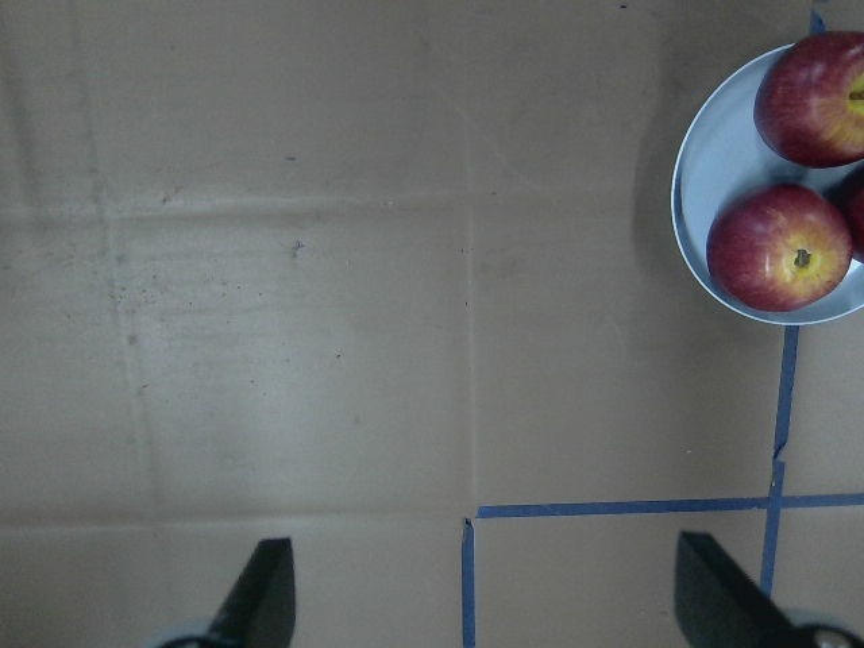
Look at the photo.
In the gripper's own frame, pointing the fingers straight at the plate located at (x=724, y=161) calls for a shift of 17.9cm right and 14.0cm up.
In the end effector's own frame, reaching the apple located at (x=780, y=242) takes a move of 19.0cm right, 8.5cm up and 21.9cm forward.
